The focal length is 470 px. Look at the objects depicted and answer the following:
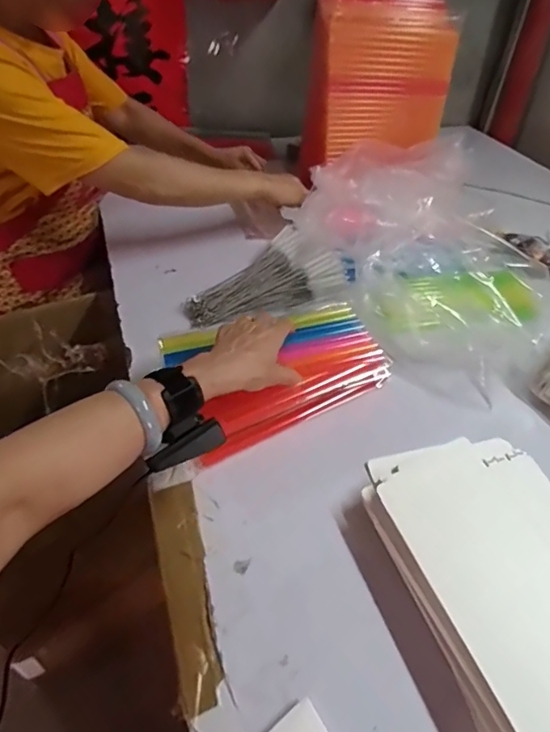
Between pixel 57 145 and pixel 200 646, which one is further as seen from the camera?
pixel 57 145

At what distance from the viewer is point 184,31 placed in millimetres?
1087

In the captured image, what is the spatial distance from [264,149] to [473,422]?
2.968 feet

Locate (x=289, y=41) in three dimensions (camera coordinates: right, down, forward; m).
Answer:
(0.042, -0.886, 1.169)

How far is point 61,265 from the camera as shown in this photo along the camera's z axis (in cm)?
90.1

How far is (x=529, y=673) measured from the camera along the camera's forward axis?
15.53 inches

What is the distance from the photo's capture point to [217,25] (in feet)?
3.564

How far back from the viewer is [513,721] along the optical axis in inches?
14.85

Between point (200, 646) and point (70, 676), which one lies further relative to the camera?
point (70, 676)

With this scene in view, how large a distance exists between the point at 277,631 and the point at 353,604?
7.1 cm

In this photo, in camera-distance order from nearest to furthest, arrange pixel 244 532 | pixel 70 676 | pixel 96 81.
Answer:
pixel 244 532 < pixel 96 81 < pixel 70 676

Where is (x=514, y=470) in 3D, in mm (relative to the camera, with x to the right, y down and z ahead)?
(259, 109, 497)

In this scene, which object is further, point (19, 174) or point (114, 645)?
point (114, 645)

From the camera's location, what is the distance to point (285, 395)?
0.572m

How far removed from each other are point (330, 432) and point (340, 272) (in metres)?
0.283

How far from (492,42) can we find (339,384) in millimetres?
1384

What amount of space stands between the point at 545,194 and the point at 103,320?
3.498 feet

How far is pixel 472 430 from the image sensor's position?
1.949 ft

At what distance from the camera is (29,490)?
342 millimetres

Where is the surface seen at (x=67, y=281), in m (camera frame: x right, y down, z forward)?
(-0.381, -0.166, 0.915)

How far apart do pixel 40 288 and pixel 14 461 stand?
63.8 cm

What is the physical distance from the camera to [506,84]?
1.318 m

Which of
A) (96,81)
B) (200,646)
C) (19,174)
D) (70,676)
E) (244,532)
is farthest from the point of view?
(70,676)
